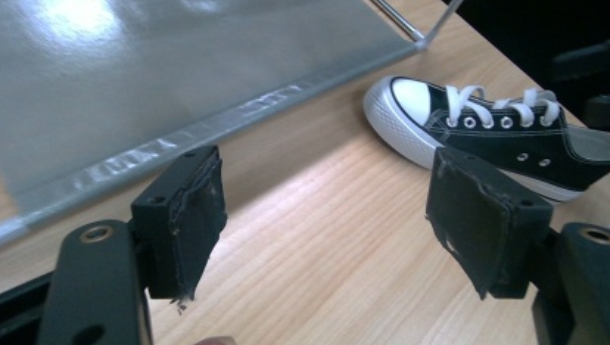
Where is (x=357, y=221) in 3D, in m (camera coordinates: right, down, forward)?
(0.042, 0.040, 0.258)

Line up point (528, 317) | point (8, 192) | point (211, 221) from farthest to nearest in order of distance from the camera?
point (528, 317) → point (8, 192) → point (211, 221)

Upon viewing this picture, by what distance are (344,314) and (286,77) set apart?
218 mm

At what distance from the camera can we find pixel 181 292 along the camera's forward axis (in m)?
0.08

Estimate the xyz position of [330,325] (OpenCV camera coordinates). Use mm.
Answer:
(17, 101, 211)

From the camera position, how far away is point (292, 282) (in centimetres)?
21.8

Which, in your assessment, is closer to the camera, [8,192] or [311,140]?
[8,192]

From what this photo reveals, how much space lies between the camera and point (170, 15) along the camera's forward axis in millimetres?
307

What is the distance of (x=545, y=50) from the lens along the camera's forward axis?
0.56 m

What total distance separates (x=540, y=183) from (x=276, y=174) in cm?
25.3

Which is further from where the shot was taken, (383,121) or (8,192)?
(383,121)

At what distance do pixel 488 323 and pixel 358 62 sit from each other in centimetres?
27.9

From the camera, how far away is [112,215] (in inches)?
8.06

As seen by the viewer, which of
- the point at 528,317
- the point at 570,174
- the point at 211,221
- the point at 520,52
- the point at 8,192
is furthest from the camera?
the point at 520,52

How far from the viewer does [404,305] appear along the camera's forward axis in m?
0.23

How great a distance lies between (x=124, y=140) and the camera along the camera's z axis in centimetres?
23.0

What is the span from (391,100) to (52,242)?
266 mm

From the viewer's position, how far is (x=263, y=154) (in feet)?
0.86

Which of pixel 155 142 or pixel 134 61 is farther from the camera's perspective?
pixel 134 61

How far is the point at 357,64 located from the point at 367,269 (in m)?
0.23

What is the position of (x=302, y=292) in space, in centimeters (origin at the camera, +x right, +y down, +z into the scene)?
(-0.1, 8.1, 21.7)

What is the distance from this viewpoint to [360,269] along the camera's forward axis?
238 millimetres

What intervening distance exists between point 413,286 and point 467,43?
394 millimetres
